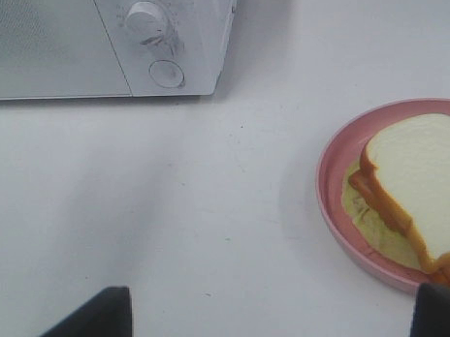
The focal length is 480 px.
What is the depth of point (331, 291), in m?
0.385
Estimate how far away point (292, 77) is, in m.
0.565
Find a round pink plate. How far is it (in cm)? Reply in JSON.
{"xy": [339, 165], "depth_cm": 44.7}
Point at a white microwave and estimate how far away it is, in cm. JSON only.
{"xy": [48, 39], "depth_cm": 48.6}
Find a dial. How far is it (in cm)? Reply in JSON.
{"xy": [145, 20], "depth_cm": 44.4}
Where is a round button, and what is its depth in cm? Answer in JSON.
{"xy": [166, 74], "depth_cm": 51.0}
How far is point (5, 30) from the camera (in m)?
0.482
